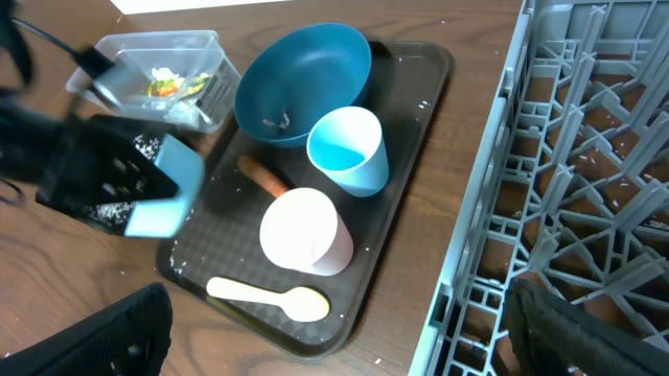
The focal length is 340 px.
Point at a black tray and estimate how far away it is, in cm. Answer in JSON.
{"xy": [214, 249], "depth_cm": 43.9}
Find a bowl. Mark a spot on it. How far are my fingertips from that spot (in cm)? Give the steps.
Where the fingertips would meet: pixel (330, 310), depth ≈ 9.5 cm
Bowl: pixel (305, 78), depth ≈ 50.6 cm
Forward = object depth - fingertip depth = 50.6 - 9.5 = 41.1 cm
Right of the fingertips ≈ -3.8 cm
Down from the fingertips ≈ -19.5 cm
Total distance = √(forward² + right² + down²) = √(41.1² + (-3.8)² + (-19.5)²) = 45.6 cm
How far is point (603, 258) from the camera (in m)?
0.274
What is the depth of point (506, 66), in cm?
28.7
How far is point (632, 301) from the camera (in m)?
0.256
